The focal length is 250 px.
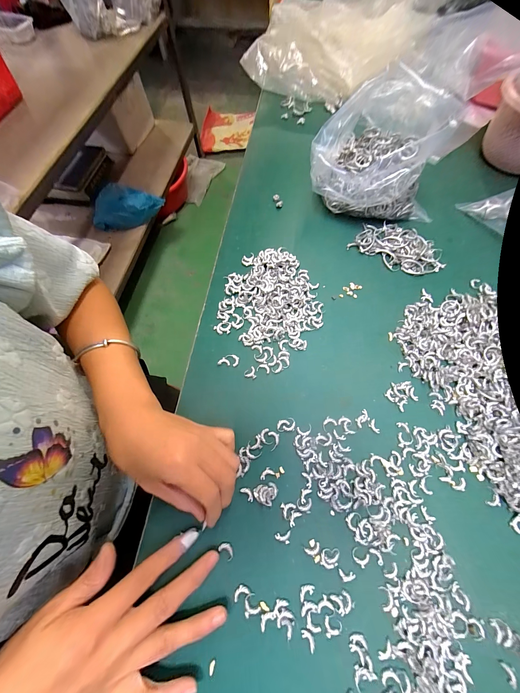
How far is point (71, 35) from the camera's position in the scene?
36.42 inches

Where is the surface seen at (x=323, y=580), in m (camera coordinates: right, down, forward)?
(0.053, 0.197, 0.214)

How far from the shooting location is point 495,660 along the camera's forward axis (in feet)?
0.640

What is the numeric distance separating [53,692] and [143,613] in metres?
0.054

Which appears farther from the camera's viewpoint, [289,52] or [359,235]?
[289,52]

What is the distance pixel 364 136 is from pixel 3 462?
518 mm

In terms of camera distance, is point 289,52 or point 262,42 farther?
point 262,42

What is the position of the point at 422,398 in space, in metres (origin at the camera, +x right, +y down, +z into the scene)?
(0.175, 0.056, 0.273)

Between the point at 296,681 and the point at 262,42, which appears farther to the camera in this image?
the point at 262,42

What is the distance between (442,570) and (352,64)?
28.51 inches

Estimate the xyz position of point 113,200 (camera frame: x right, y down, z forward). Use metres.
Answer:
(-0.571, -0.568, 0.988)

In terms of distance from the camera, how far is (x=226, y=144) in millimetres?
1496

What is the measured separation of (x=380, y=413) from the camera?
268 mm

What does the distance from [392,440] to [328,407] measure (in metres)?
0.070

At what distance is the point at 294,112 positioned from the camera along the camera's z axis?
0.470 meters

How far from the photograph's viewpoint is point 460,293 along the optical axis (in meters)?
0.321

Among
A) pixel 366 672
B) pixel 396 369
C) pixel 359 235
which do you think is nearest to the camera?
pixel 366 672

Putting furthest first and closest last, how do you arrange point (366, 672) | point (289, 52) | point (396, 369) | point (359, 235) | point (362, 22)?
point (362, 22) → point (289, 52) → point (359, 235) → point (396, 369) → point (366, 672)

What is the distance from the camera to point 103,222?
3.532 feet

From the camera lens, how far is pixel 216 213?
4.384ft

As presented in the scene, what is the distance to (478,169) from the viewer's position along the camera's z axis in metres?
0.417

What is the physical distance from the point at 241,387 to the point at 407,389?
7.12 inches

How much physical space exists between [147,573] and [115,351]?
198 mm
